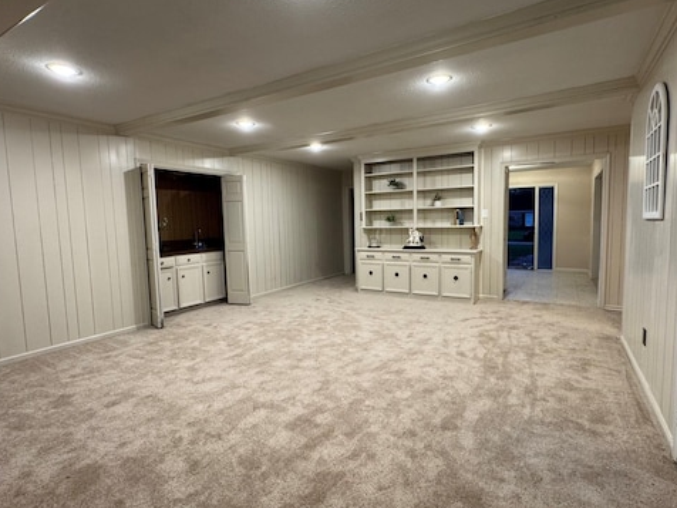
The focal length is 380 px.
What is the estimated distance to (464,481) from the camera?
1734mm

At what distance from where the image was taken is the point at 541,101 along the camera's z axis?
344 cm

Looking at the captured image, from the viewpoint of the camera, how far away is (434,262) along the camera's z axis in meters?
5.59

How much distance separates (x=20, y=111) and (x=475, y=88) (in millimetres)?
4046

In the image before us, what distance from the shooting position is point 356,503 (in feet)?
5.34

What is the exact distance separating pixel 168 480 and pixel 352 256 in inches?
274

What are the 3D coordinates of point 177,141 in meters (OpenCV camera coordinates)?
(-2.06, -1.44, 4.96)

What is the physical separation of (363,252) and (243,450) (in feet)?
14.6

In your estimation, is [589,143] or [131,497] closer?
[131,497]

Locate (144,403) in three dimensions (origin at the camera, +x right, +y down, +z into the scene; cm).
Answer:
(-130, 101, 261)

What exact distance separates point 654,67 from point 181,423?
385 centimetres

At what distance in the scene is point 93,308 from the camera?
4.14 metres

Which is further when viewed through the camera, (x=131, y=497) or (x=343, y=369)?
(x=343, y=369)

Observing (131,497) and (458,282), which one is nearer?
(131,497)

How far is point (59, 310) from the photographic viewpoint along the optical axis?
152 inches

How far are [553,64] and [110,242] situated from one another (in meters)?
4.53

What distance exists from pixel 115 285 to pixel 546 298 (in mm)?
5611

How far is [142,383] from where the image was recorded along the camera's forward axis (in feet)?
9.66

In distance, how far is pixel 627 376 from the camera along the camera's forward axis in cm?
278

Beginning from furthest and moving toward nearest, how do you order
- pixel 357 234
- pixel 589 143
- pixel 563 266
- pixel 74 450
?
pixel 563 266 > pixel 357 234 > pixel 589 143 > pixel 74 450

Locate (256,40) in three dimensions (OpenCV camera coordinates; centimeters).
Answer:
(-49, -130, 235)

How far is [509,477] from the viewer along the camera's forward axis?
175 cm

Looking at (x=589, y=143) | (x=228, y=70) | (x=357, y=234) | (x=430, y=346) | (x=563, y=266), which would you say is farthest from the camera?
(x=563, y=266)
